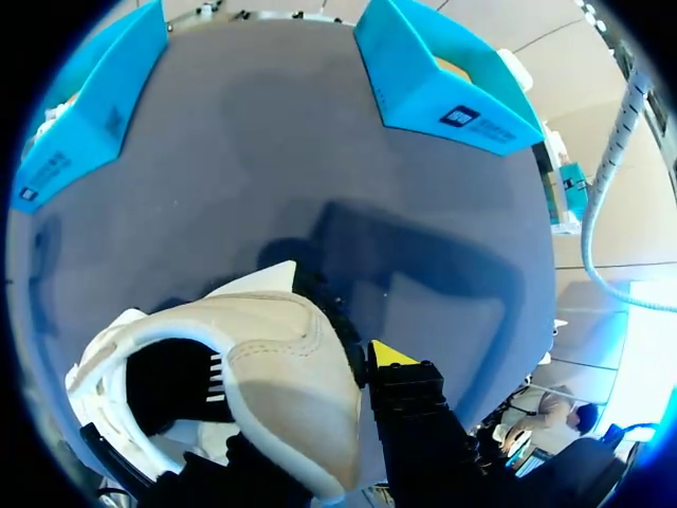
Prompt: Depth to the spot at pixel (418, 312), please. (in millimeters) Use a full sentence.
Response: The estimated depth of the spot at pixel (418, 312) from the camera is 305 millimetres.

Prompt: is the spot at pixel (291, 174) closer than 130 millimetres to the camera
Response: no

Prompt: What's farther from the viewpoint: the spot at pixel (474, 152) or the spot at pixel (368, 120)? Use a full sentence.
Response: Of the spot at pixel (474, 152) and the spot at pixel (368, 120), the one farther from the camera is the spot at pixel (474, 152).

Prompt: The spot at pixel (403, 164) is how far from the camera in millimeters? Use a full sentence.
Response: In camera coordinates, the spot at pixel (403, 164) has a depth of 305 millimetres.

